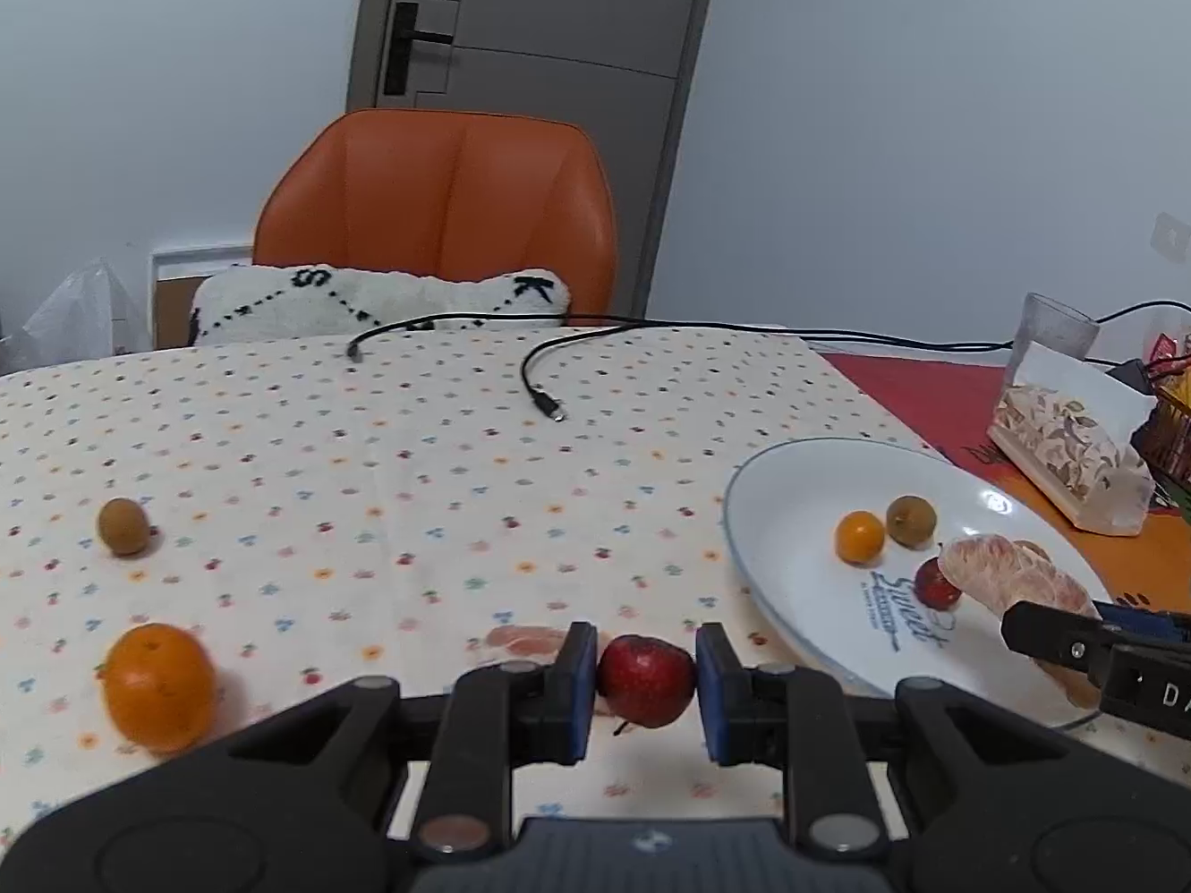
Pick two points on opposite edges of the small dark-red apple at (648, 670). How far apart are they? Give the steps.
Actual size ~ 1.8 cm
Endpoints: (629, 720), (661, 639)
Size in pixels = sqrt((661 - 629)**2 + (720 - 639)**2) = 87 px
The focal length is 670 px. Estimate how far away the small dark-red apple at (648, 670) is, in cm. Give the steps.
Distance from the camera = focal length * actual size / size in pixels = 670 * 1.8 / 87 = 13.9 cm
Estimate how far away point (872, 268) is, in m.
1.131
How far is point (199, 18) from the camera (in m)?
0.973
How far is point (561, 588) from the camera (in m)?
0.278
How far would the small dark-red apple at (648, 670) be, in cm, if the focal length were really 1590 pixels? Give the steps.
Distance from the camera = focal length * actual size / size in pixels = 1590 * 1.8 / 87 = 32.9 cm
